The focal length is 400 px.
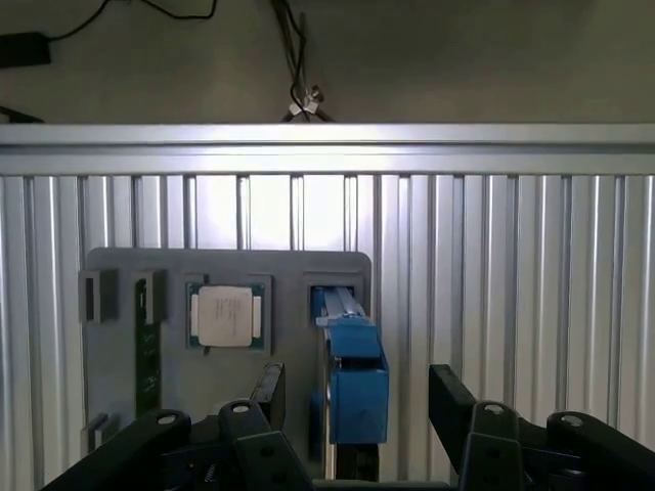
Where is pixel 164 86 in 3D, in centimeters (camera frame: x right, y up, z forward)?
(-44.1, 44.4, 108.4)

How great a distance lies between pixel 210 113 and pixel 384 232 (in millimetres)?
941

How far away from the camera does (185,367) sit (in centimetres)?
29.2

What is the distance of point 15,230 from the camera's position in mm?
292

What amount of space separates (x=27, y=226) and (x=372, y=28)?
1031 mm

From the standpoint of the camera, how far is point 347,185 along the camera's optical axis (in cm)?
29.4

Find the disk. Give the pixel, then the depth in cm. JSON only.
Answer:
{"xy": [357, 404], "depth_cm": 13.7}

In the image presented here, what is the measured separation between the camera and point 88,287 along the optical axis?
0.873ft

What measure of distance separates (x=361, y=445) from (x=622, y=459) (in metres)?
0.082

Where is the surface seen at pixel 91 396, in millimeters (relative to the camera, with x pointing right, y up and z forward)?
(-173, -108, 293)

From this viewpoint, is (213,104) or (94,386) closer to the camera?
(94,386)

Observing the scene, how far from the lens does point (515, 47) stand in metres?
1.081

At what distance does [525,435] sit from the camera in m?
0.102

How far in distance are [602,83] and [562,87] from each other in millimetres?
113

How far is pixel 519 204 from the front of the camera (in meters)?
0.295

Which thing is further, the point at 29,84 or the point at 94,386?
the point at 29,84

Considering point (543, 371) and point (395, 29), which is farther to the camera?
point (395, 29)

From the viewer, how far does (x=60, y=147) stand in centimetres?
28.9
